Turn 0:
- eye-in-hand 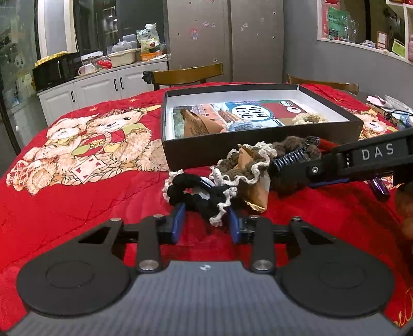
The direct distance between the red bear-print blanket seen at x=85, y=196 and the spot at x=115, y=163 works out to 67 millimetres.
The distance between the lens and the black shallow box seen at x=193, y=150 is 217 millimetres.
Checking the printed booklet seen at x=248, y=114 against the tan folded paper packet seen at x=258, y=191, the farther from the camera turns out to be the printed booklet.
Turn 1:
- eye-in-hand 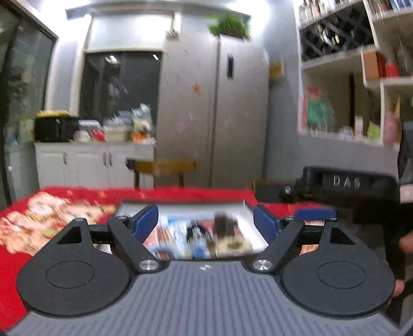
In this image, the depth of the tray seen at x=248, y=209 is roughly 473 millimetres.
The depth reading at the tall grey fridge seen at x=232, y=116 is 1571 millimetres.
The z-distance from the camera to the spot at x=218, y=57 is 1453 millimetres.
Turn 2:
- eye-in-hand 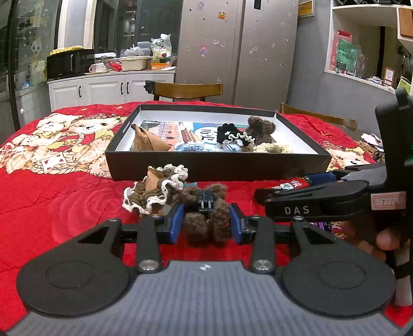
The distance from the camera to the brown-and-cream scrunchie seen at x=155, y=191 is 165 millimetres.
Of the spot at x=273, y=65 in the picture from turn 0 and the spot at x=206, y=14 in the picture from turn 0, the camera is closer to the spot at x=206, y=14 in the picture from turn 0.
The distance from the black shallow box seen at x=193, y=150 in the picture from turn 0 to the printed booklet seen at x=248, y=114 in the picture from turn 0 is 177 millimetres.
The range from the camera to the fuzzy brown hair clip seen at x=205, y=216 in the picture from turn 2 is 148 millimetres.
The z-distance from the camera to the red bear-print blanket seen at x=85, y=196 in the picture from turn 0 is 196 millimetres.
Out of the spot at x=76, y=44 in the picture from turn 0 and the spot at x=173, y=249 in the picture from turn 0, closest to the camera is the spot at x=173, y=249 in the picture from turn 0.
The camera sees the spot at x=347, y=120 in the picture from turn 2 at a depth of 772 millimetres.
